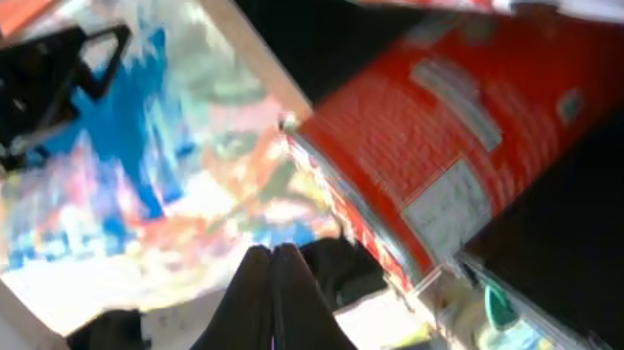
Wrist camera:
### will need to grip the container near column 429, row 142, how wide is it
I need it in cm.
6.2

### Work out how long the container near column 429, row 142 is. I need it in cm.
9.4

